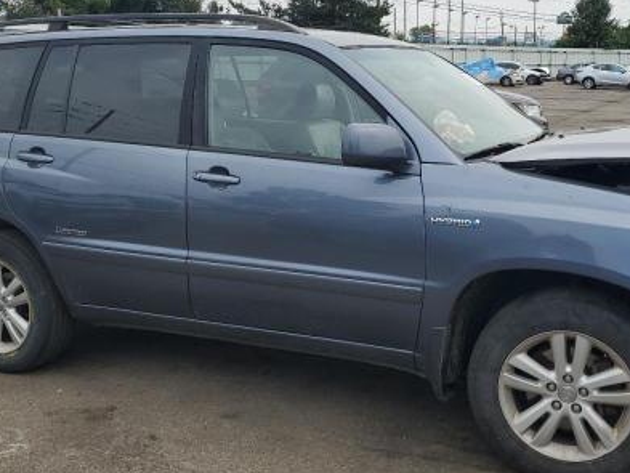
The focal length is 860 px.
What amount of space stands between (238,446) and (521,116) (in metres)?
2.27

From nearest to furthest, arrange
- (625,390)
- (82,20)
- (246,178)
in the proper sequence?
1. (625,390)
2. (246,178)
3. (82,20)

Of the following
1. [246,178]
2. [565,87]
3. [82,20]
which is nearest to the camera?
[246,178]

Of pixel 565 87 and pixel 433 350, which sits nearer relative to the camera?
pixel 433 350

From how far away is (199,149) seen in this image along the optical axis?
3.98 m

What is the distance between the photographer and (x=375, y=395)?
430 cm

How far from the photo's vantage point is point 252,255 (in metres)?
3.81

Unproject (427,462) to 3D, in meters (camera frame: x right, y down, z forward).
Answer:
(0.47, 0.94, 3.56)

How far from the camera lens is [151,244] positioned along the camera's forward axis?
4.07 meters

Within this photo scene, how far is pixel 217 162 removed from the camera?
3903 millimetres

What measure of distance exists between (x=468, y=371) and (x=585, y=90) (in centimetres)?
4893

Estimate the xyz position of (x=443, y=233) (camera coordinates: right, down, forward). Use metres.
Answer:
(0.51, -0.01, 3.39)

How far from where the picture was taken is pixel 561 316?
3.21 metres

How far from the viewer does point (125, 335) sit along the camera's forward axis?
5.29 m

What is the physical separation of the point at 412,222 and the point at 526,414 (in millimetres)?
876

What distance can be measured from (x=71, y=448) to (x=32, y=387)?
2.74 feet

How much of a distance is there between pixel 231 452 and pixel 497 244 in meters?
1.43

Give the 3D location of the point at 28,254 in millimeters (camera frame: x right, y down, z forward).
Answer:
(-1479, 92, 4501)

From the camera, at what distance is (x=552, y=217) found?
3204mm

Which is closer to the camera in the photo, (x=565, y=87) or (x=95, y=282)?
(x=95, y=282)

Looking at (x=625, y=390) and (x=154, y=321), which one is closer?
(x=625, y=390)

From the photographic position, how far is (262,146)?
3.87 meters

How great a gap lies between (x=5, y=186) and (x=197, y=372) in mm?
1375
